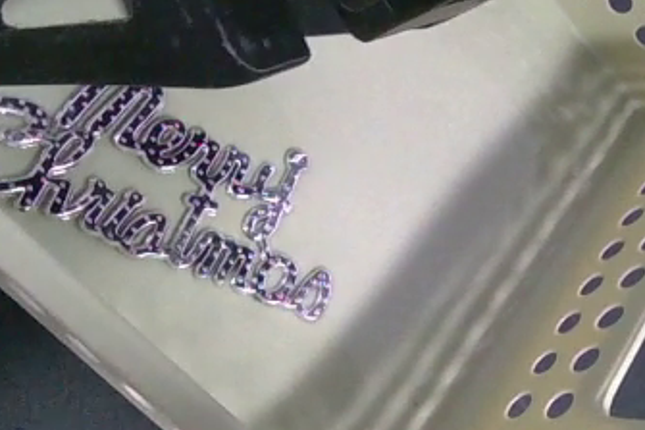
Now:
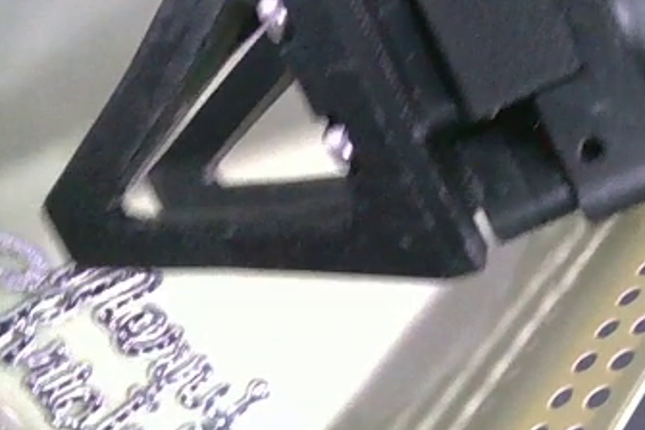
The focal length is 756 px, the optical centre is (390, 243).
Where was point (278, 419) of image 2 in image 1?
hidden
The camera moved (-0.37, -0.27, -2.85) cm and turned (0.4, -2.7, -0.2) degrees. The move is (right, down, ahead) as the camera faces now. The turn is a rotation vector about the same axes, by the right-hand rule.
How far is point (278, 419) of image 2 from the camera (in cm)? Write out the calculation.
In image 1: hidden, so can't triangulate
Depth ≈ 20.7 cm
